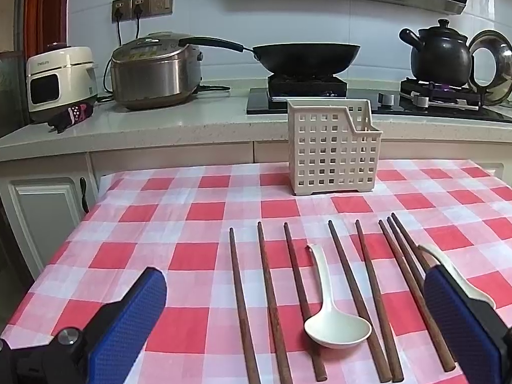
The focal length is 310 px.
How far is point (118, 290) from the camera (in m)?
0.288
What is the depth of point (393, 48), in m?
1.146
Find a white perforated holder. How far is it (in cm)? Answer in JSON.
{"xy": [334, 143], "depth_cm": 48.7}
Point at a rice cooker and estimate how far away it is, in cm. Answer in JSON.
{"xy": [62, 79], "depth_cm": 71.3}
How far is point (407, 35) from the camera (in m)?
0.823
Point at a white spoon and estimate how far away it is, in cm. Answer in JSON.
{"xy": [337, 330], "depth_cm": 24.8}
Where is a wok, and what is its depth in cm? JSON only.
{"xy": [297, 59], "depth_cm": 76.8}
